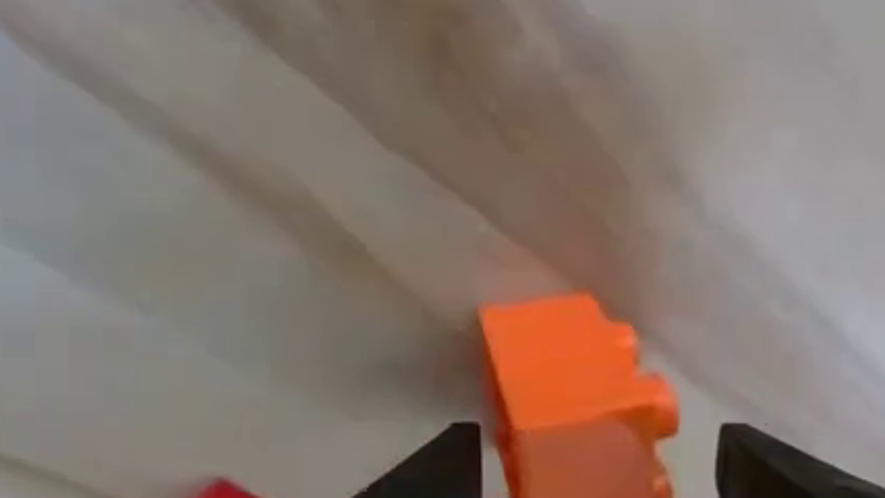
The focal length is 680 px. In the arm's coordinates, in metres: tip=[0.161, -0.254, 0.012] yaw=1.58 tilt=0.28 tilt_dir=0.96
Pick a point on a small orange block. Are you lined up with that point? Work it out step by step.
Small orange block: pixel (564, 409)
Spot straight below the gripper: (609, 451)
Gap right in the image ≈ -0.010 m
Gap up in the image ≈ 0.015 m
Image right, in the arm's axes = (cos(yaw), sin(yaw)) = (cos(1.58), sin(1.58)) = (-0.009, 1.000)
Image up, in the arm's axes = (-sin(yaw), cos(yaw)) = (-1.000, -0.009)
Move = gap right · image right + gap up · image up = -0.010 · (-0.009, 1.000) + 0.015 · (-1.000, -0.009) = (-0.015, -0.010) m
New position = tip + move = (0.161, -0.254) + (-0.015, -0.010) = (0.146, -0.264) m
Length of the move = √((-0.015)² + (-0.010)²) = 0.018 m
Lined up (within 0.02 m)? 0.018 < 0.02, so yes
